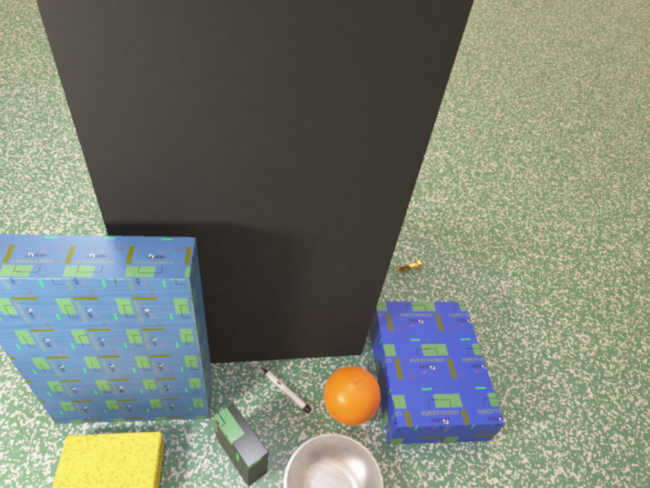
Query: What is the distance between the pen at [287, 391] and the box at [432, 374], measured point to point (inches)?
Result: Approximately 8.2 in
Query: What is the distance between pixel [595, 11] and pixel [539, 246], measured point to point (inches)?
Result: Approximately 58.9 in
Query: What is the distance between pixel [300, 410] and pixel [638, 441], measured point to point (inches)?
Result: Approximately 19.7 in
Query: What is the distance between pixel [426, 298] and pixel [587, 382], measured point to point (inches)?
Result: Approximately 11.1 in
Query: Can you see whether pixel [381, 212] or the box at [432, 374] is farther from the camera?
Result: The box at [432, 374]
